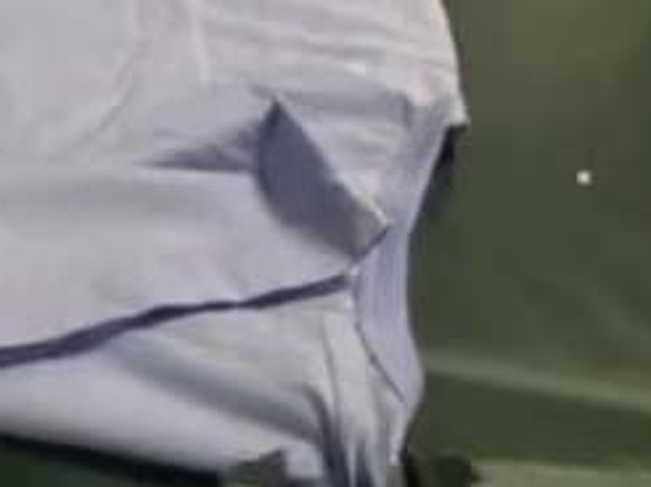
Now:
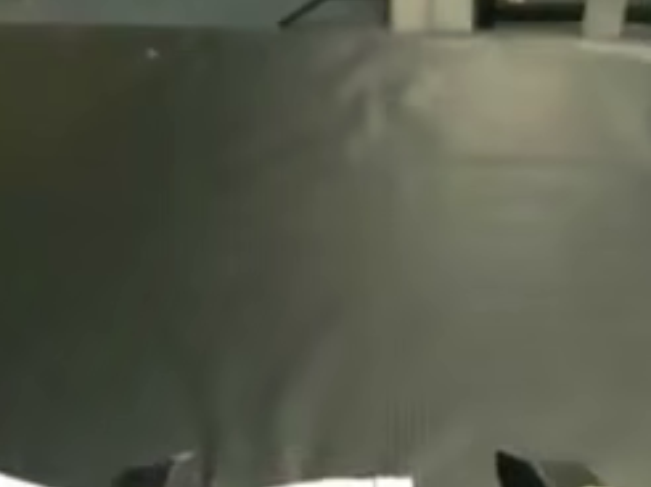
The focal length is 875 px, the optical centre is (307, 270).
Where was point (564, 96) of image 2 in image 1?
out of view
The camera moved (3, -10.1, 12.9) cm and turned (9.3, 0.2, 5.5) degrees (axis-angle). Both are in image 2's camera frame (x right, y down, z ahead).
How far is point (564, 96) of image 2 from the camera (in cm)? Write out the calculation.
Same point in image 1: out of view, so can't triangulate
Depth ≈ 45.1 cm
